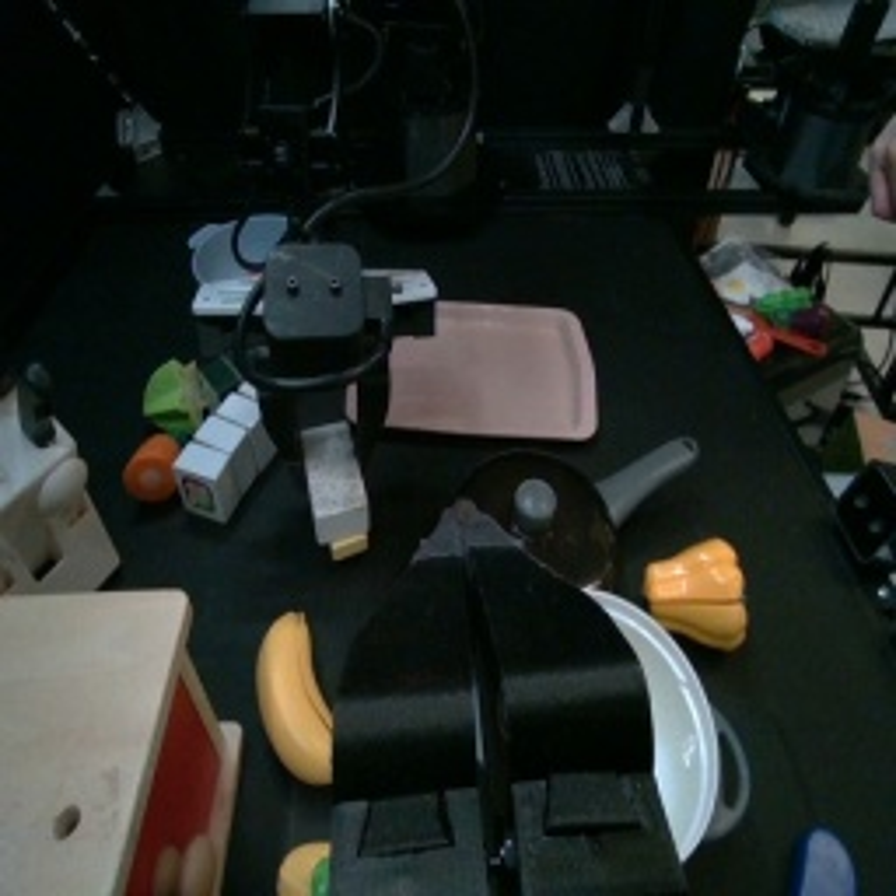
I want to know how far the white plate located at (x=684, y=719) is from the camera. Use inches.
10.8 in
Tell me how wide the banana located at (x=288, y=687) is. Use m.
0.035 m
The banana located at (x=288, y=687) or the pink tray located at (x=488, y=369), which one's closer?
the banana
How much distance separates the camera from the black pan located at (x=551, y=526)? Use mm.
353 mm
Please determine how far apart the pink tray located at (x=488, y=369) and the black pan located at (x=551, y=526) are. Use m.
0.178 m
